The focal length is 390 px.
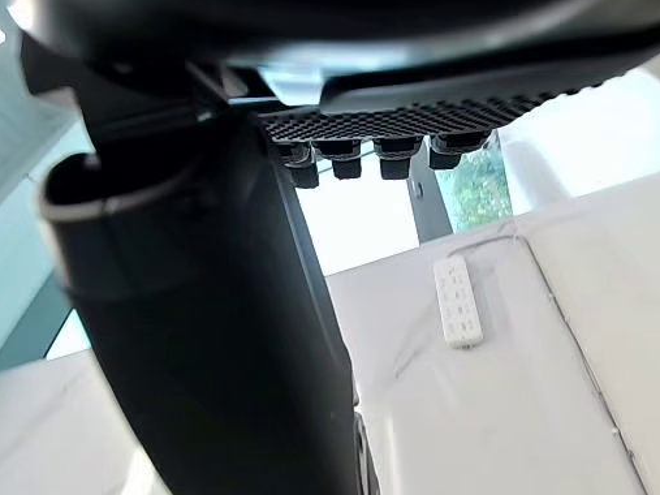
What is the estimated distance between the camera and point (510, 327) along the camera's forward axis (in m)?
0.718

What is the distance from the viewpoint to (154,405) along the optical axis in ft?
0.188

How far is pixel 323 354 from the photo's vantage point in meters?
0.069

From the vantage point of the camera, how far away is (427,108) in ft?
0.238

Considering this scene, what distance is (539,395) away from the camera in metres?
0.623

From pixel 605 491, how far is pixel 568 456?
5.9cm

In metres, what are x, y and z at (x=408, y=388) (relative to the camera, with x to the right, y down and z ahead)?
(0.149, 0.268, 0.733)

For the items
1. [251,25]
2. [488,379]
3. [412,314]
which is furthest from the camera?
[412,314]

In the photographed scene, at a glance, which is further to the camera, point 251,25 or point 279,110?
point 279,110

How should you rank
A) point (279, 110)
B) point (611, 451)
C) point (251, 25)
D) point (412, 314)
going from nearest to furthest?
point (251, 25)
point (279, 110)
point (611, 451)
point (412, 314)

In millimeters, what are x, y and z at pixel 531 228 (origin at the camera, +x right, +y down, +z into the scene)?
(448, -42, 838)

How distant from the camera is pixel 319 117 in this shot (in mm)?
78

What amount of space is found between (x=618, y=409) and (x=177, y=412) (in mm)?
712

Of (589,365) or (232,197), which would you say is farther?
(589,365)

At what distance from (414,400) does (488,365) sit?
15.1 cm

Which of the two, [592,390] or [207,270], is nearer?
[207,270]

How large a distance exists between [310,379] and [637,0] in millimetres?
68

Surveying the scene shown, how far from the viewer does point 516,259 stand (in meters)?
0.809

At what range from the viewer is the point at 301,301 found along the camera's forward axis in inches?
2.52

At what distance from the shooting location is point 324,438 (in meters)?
0.068

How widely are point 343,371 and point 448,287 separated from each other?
783mm

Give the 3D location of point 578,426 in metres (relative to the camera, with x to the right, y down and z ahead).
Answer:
(0.382, 0.275, 0.572)

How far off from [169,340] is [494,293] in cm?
81.4
